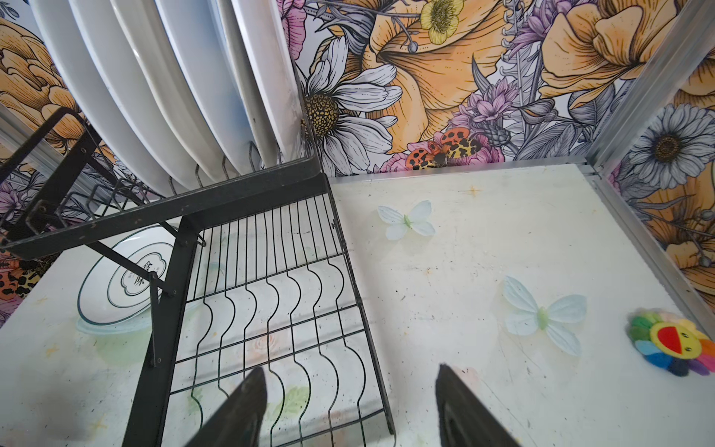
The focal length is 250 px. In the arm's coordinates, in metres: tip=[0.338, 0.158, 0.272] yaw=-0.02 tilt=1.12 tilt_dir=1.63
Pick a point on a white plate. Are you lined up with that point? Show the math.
White plate: pixel (53, 13)
Going straight down, the gripper lands at: (381, 420)
Error right in the picture ≈ -0.148 m
Error up in the picture ≈ 0.159 m
Picture right, in the arm's axes = (cos(yaw), sin(yaw)) = (cos(-0.02), sin(-0.02)) = (1.000, -0.020)
Picture up, in the arm's axes = (-sin(yaw), cos(yaw)) = (0.020, 1.000)
Move = error right × picture right + error up × picture up = -0.148 × (1.000, -0.020) + 0.159 × (0.020, 1.000) = (-0.145, 0.162) m
Goal = tip + move = (0.338, 0.158) + (-0.145, 0.162) = (0.193, 0.320) m
Distance to move = √((-0.145)² + 0.162²) = 0.217 m
Lined up (within 0.02 m)? 0.217 ≥ 0.02, so no
